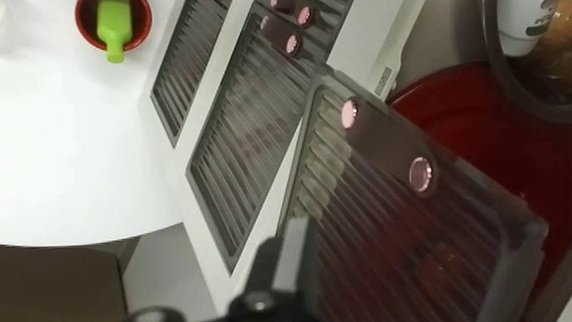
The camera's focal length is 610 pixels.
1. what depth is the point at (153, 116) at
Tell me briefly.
Somewhere near 883 millimeters.
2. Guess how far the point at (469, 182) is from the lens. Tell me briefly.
About 230 millimeters.
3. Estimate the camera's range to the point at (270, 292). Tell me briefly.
120 millimeters, roughly.
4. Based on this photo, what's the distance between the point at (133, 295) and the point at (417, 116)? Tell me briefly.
Approximately 1391 millimeters.
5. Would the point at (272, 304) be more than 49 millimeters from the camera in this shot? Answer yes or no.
Yes.
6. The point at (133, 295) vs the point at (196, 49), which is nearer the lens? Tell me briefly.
Going with the point at (196, 49).
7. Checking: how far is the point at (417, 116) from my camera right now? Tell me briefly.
436 millimeters, roughly.
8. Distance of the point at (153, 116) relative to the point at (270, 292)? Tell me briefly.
The distance is about 789 millimeters.
